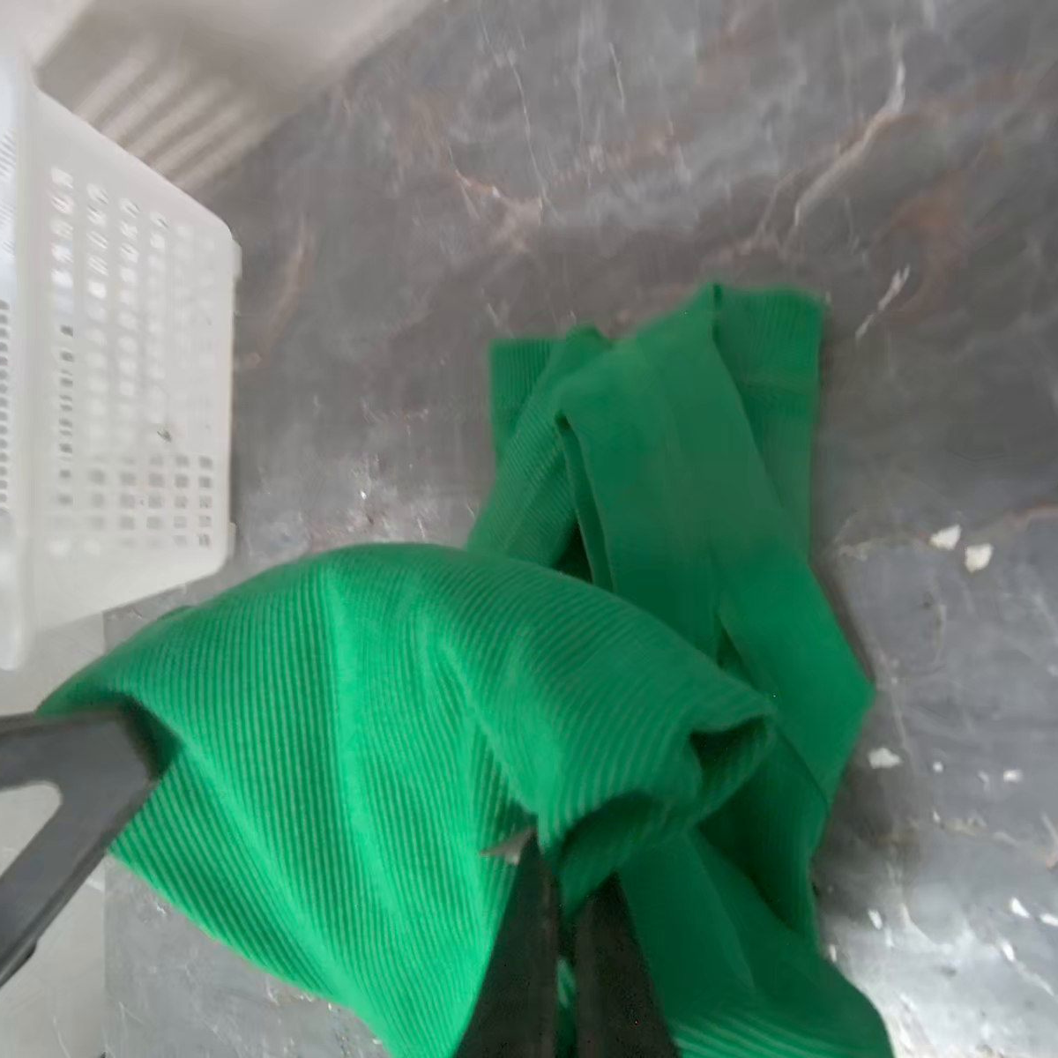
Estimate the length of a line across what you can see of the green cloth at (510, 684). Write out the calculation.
Actual size ≈ 18.2 cm
Opposite edges: (44, 709), (858, 667)
Size in pixels = √((858 − 44)² + (709 − 667)²) = 815 px
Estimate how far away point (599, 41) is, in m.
0.20
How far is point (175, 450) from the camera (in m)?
0.31
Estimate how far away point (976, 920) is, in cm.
13.8
